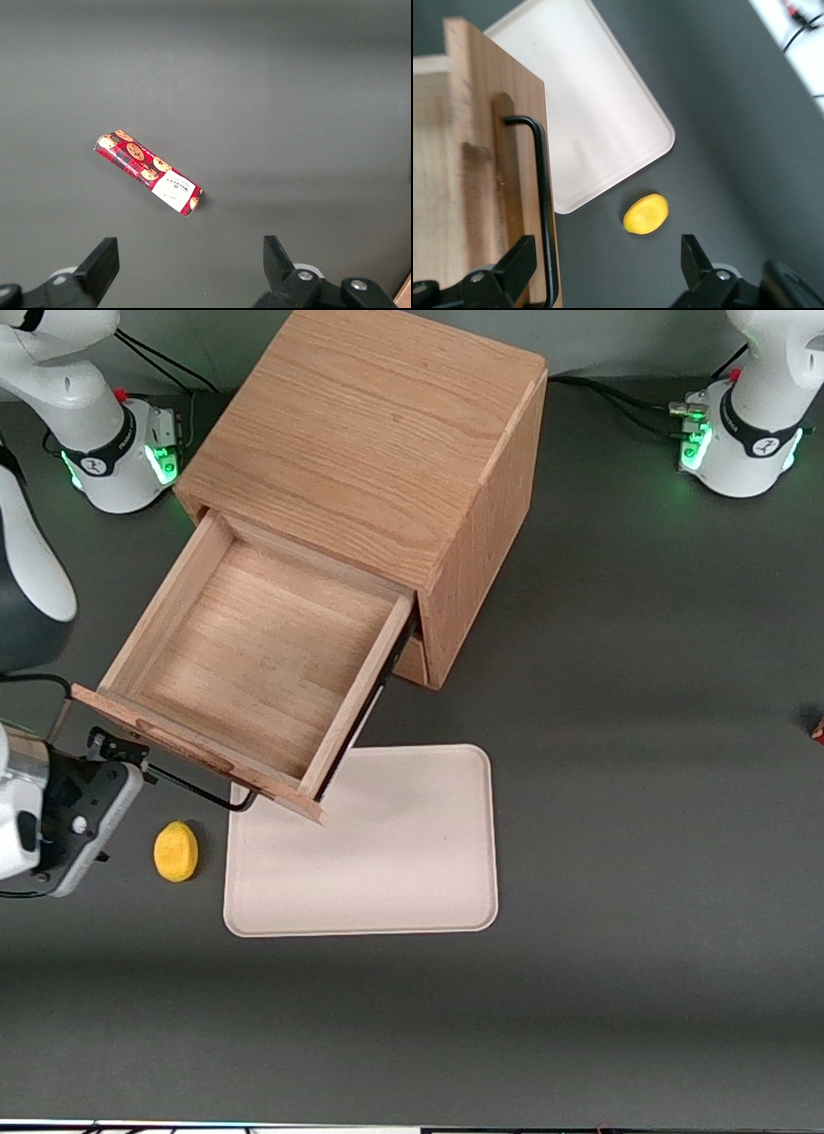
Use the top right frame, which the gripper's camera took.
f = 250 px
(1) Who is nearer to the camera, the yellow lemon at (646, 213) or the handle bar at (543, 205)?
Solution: the handle bar
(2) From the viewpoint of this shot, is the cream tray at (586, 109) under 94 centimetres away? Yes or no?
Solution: yes
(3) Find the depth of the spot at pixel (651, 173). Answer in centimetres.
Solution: 44.9 centimetres, roughly.
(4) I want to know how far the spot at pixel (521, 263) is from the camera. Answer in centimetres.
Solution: Somewhere near 12.1 centimetres.
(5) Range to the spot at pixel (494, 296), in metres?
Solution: Roughly 0.081 metres from the viewpoint.
